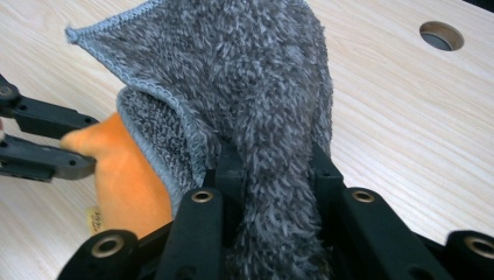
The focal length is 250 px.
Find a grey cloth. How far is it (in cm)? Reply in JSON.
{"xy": [244, 76], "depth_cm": 9.4}
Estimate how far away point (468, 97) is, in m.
0.254
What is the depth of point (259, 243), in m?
0.071
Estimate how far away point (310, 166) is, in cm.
8.3
